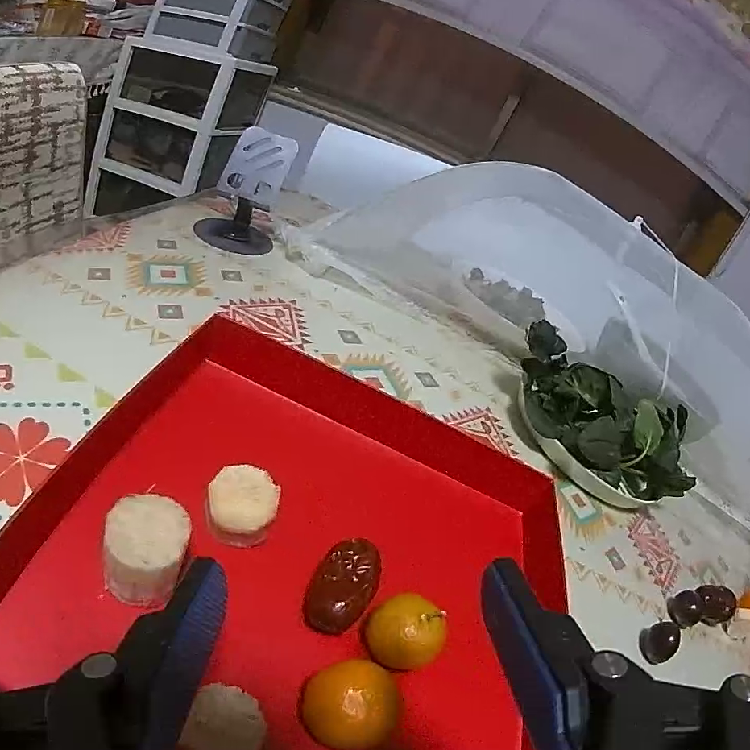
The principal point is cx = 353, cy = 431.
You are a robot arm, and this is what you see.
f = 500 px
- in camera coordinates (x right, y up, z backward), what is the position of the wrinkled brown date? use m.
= [-0.004, -0.058, -0.194]
